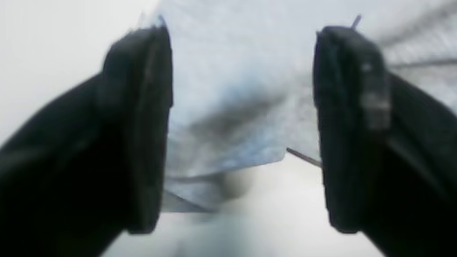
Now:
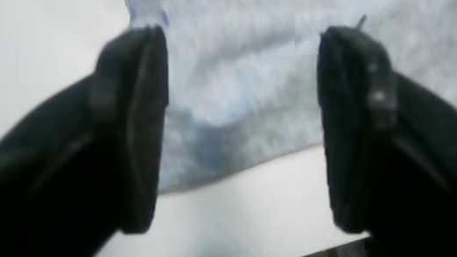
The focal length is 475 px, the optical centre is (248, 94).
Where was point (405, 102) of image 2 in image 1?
on the gripper
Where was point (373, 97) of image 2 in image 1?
on the gripper
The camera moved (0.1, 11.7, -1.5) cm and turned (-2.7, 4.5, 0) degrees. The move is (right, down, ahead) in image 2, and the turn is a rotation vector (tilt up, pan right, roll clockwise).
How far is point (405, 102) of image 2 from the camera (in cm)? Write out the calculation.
Same point in image 1: it moves with the camera, so can't triangulate
Depth ~ 7.9 cm
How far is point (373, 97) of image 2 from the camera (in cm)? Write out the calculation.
Same point in image 1: it moves with the camera, so can't triangulate
Depth ~ 7.7 cm
